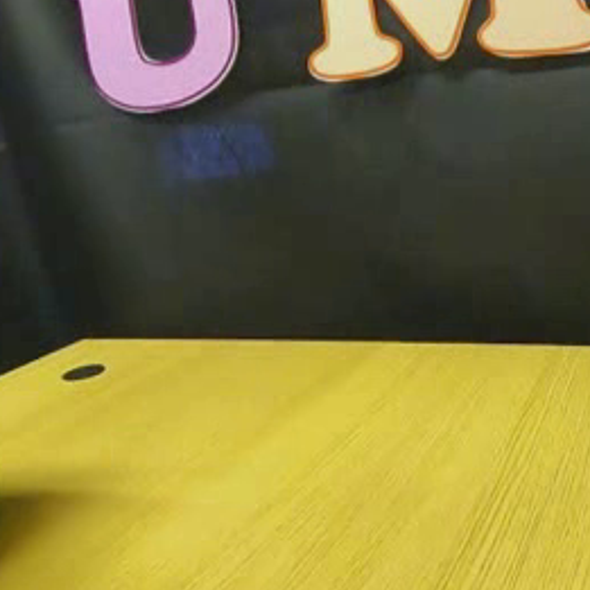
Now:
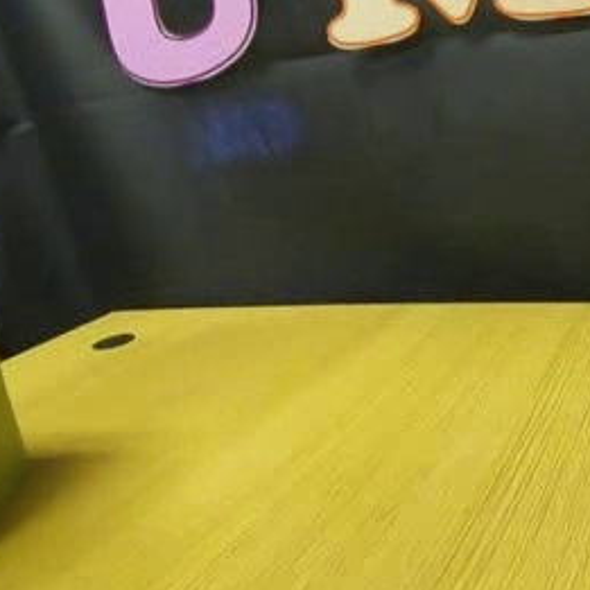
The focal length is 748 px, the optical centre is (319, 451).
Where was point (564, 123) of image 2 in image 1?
[540, 161]
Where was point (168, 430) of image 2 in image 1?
[143, 470]
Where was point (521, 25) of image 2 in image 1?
[503, 62]
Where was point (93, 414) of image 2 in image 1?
[65, 449]
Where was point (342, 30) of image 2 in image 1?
[323, 61]
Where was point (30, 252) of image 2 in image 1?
[1, 276]
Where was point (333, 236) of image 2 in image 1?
[306, 268]
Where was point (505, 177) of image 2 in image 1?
[480, 214]
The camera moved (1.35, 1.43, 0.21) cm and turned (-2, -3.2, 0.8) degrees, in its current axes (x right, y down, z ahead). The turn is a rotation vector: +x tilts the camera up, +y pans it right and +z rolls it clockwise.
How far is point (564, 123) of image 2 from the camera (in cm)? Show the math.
Match in image 1: (540, 161)
Lens distortion: too large to triangulate
Estimated depth ≈ 70.7 cm
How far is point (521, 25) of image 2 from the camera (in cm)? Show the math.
Match in image 1: (503, 62)
Lens distortion: too large to triangulate
Estimated depth ≈ 66.8 cm
